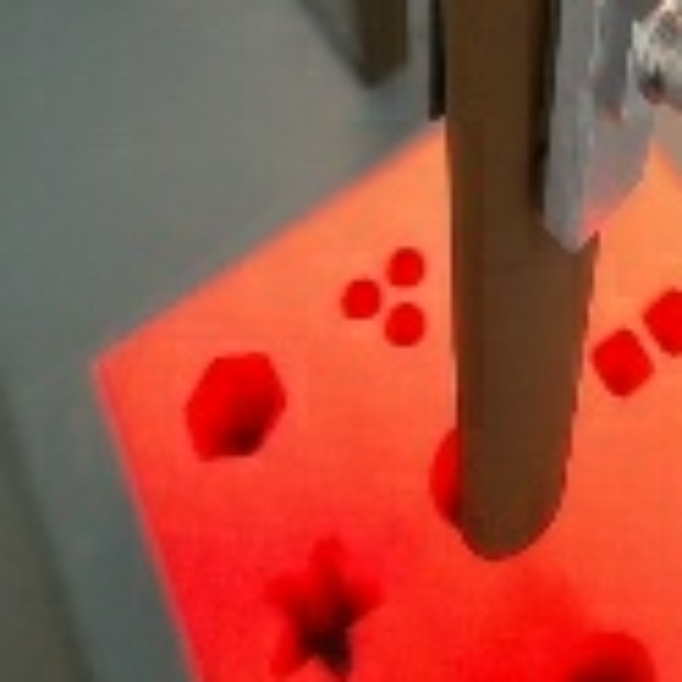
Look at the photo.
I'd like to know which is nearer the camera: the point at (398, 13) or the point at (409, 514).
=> It looks like the point at (409, 514) is nearer.
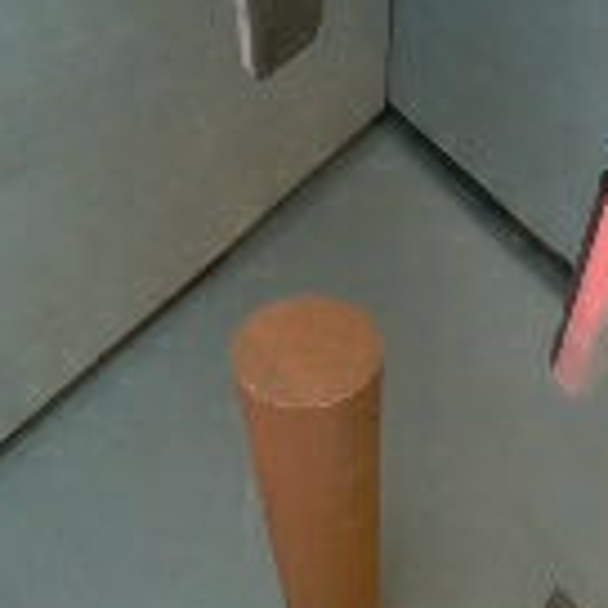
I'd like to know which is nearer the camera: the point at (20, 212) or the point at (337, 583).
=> It looks like the point at (337, 583) is nearer.
